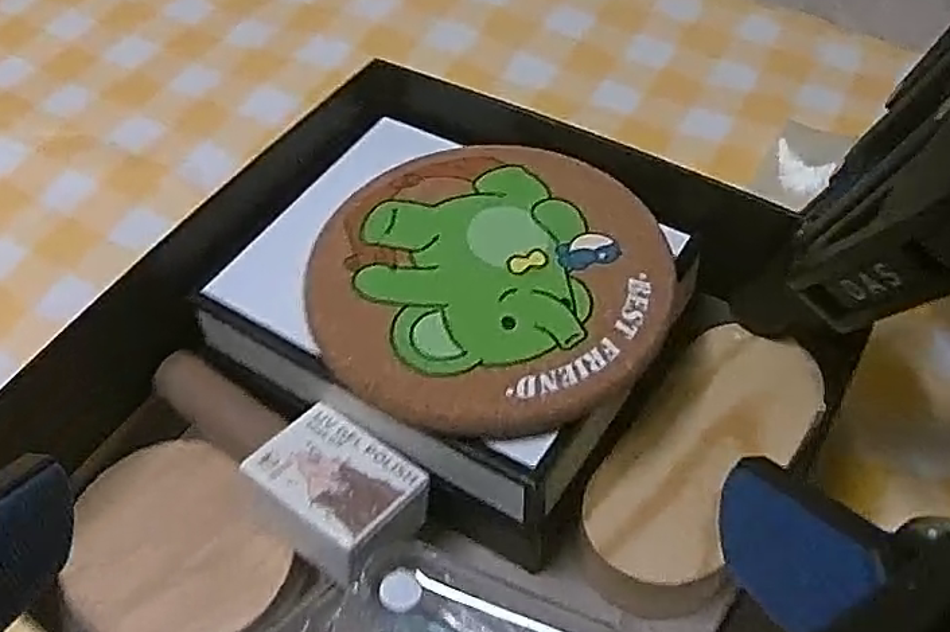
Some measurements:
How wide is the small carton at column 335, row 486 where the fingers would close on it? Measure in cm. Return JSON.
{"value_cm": 3.4}

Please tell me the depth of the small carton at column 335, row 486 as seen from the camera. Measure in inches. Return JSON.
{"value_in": 9.5}

